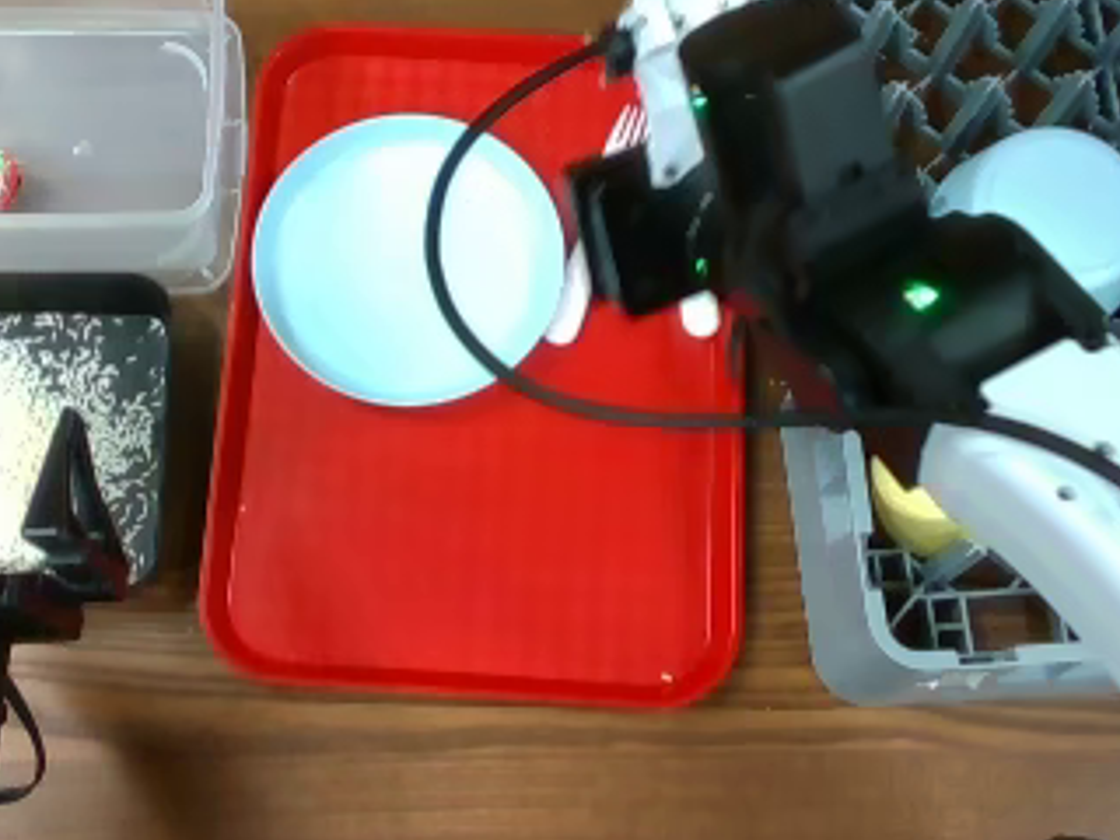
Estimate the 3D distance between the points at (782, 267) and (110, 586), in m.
0.337
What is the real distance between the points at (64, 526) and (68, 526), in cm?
0.1
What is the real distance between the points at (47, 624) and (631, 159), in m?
0.325
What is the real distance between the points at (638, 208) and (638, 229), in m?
0.009
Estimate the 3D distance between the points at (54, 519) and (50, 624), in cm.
5.3
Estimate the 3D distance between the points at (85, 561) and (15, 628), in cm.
4.9
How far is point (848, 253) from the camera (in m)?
0.552
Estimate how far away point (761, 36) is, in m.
0.549
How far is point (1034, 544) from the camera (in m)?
0.487
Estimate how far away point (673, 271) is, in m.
0.675
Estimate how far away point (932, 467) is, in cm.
51.3
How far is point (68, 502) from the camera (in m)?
0.694
